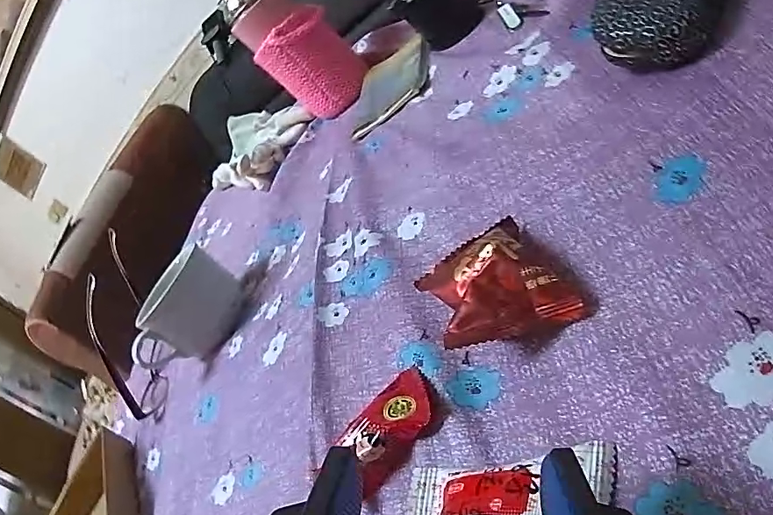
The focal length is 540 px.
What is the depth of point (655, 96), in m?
0.222
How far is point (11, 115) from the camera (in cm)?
169.7
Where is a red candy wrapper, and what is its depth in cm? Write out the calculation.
Position in the image: (384, 433)
Edges: (365, 407), (410, 453)
Size in pixels = √((410 - 365)² + (453 - 407)²) = 64 px
True size ≈ 2.7 cm
Depth = focal length × true size / size in pixels = 540 × 2.7 / 64 = 22.8 cm
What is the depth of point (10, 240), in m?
2.332
